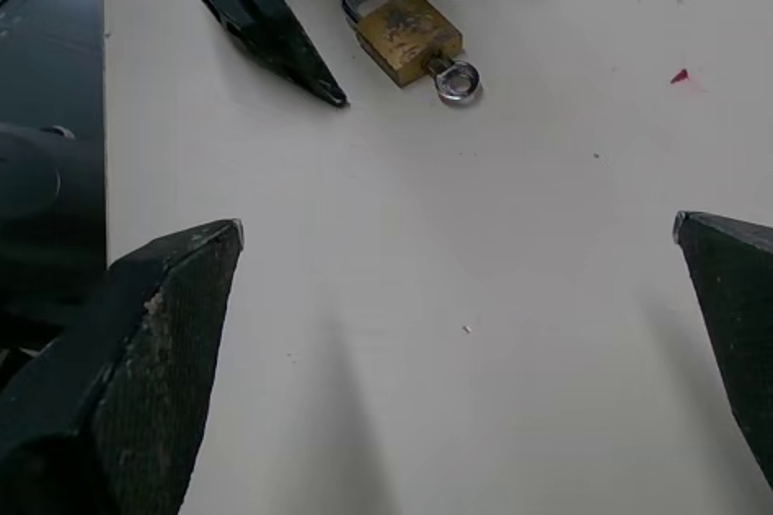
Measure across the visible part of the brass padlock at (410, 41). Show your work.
Real size ~ 2.4 cm
Edges: (382, 69), (439, 13)
Apparent size = sqrt((439 - 382)**2 + (69 - 13)**2) = 80 px
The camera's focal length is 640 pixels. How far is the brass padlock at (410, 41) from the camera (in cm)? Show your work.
Depth = focal length * real size / apparent size = 640 * 2.4 / 80 = 19.2 cm
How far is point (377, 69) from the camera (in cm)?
18.7
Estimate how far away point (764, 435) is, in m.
0.078
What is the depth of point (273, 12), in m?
0.169
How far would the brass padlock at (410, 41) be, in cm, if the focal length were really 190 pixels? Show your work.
Depth = focal length * real size / apparent size = 190 * 2.4 / 80 = 5.7 cm
